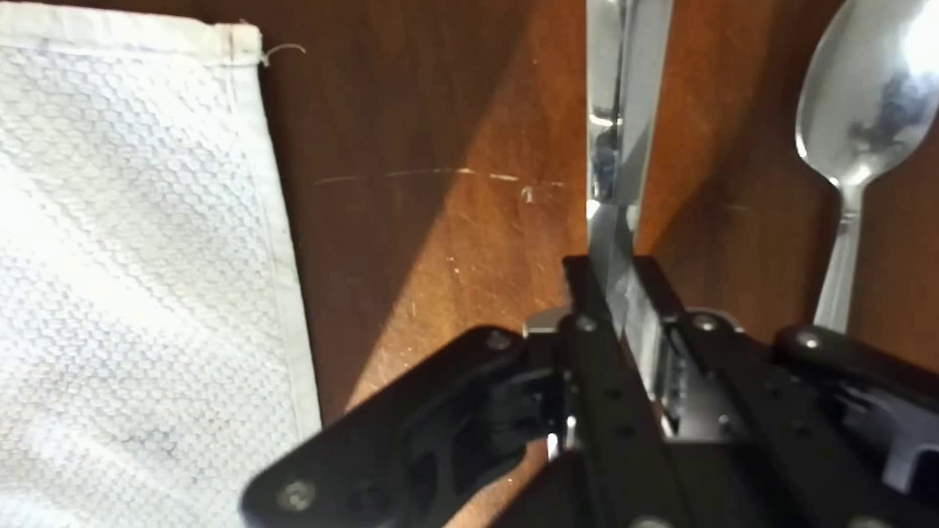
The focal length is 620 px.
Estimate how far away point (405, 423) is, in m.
0.096
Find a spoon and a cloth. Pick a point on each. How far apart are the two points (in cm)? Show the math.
Spoon: at (879, 81), depth ~ 15.0 cm
Cloth: at (123, 274), depth ~ 19.7 cm
Gap across the image ~ 21.7 cm
Depth gap = 19.7 - 15.0 = 4.7 cm
Total distance = sqrt(gap across the image**2 + depth gap**2) = sqrt(21.7**2 + 4.7**2) = 22.2 cm
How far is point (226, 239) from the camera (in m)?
0.193
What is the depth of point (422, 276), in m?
0.195
